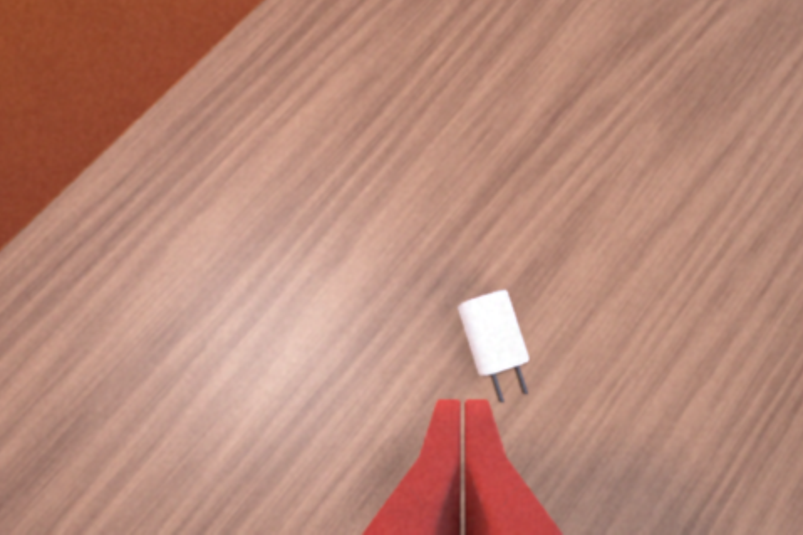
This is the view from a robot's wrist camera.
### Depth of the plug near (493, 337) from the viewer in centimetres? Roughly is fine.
35 cm from the camera.

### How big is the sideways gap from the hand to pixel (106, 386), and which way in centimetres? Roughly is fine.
Roughly 16 cm to the left.

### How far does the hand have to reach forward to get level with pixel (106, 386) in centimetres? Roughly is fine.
I'd say 18 cm.

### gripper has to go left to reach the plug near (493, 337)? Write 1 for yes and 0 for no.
0

